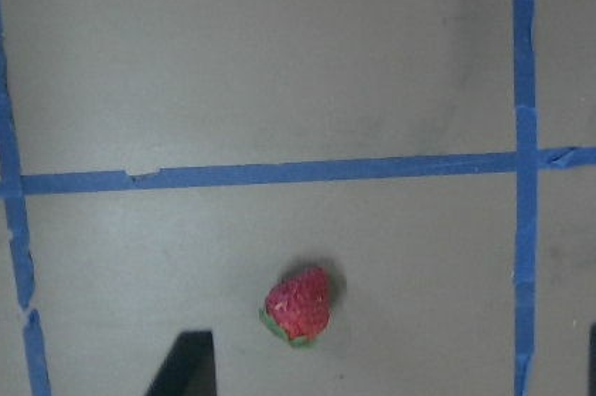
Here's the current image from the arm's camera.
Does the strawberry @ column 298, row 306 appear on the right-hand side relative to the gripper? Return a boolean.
false
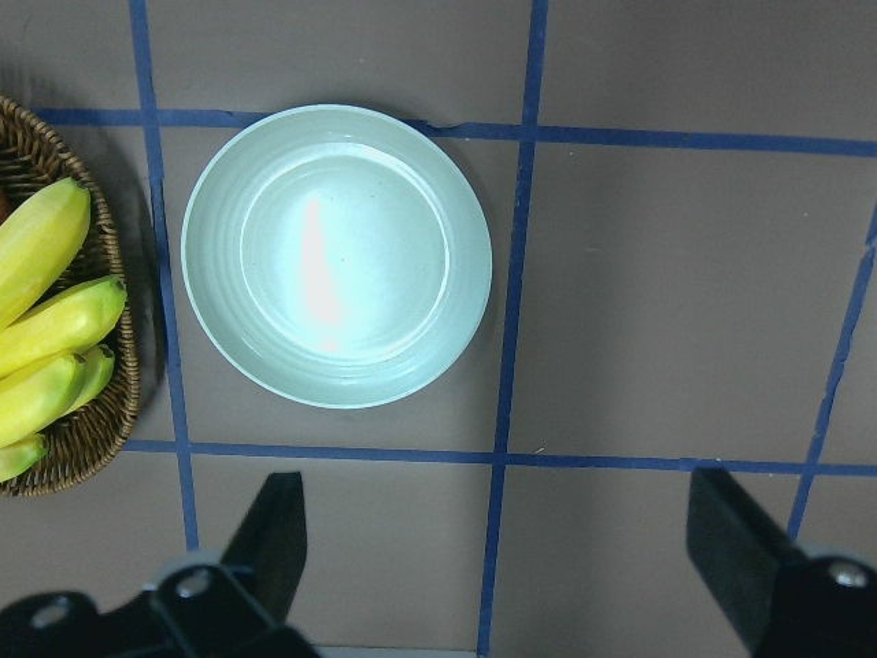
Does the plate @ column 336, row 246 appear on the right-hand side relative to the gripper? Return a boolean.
false
